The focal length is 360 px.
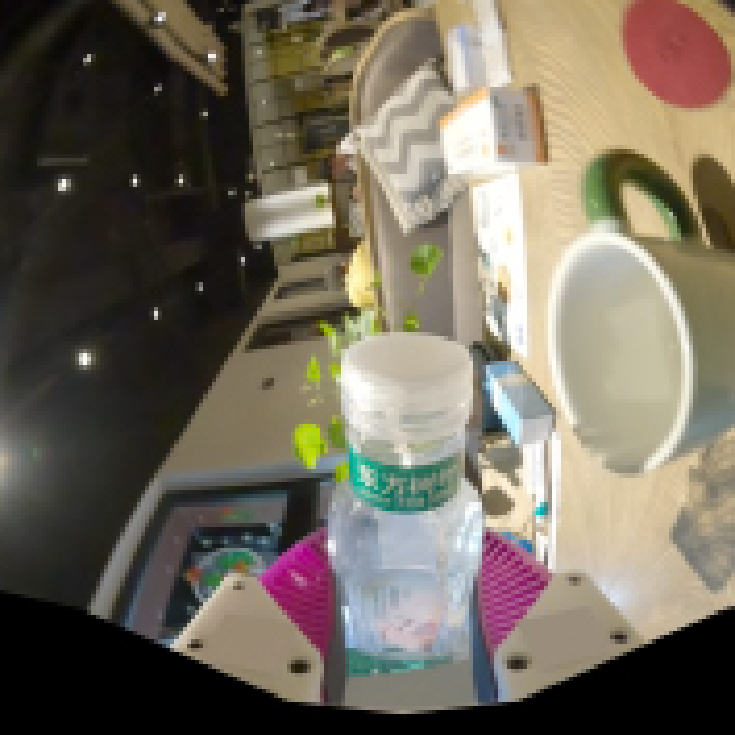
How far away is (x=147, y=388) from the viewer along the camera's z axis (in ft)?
9.247

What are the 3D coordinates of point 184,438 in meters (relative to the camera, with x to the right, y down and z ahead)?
(-1.323, 0.484, 2.336)

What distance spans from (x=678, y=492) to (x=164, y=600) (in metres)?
1.846

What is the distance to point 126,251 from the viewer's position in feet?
8.830

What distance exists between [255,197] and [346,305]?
2642mm

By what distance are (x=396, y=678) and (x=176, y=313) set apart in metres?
3.723

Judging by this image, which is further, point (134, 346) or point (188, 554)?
point (134, 346)

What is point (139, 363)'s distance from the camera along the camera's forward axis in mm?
2755

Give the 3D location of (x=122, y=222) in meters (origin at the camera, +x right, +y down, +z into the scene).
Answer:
(-2.351, -1.385, 2.600)

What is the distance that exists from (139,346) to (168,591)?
225.2cm

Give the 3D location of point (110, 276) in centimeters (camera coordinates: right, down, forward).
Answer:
(-226.1, -81.2, 246.1)

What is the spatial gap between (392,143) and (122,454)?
254.7 centimetres

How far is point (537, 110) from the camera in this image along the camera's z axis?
0.795ft

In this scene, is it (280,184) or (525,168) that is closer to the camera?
(525,168)

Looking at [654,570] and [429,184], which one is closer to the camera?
[654,570]

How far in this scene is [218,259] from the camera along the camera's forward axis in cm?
445.3

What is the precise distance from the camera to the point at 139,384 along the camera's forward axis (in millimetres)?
2724

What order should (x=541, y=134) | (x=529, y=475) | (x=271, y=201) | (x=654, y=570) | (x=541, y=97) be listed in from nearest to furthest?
(x=654, y=570)
(x=541, y=97)
(x=541, y=134)
(x=529, y=475)
(x=271, y=201)

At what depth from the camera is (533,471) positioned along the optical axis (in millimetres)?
413

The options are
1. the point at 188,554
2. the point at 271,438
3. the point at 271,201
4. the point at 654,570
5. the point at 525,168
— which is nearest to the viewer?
the point at 654,570

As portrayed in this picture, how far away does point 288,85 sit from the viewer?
4556 mm

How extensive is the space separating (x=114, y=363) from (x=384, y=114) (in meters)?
2.668

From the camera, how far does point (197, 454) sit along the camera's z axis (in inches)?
83.82
